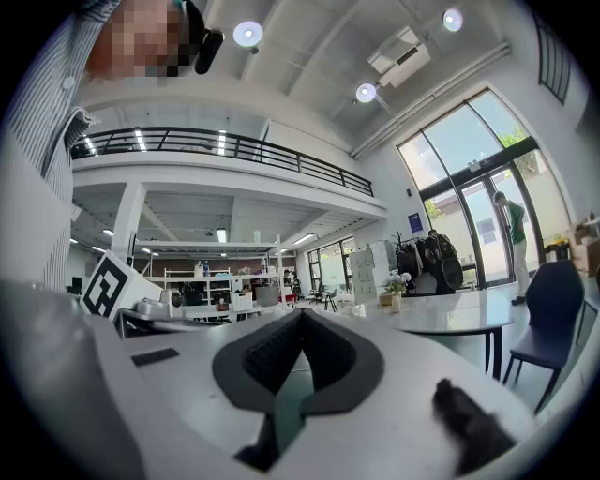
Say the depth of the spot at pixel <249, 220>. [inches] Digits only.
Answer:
144.7
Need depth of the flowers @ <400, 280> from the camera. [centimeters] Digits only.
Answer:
87.1
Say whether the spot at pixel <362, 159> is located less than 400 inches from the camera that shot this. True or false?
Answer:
True.
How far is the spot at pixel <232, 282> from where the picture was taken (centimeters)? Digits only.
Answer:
570.9
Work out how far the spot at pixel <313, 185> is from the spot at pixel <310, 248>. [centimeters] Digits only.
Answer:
368.3
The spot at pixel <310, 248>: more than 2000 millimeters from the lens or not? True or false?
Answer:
True.
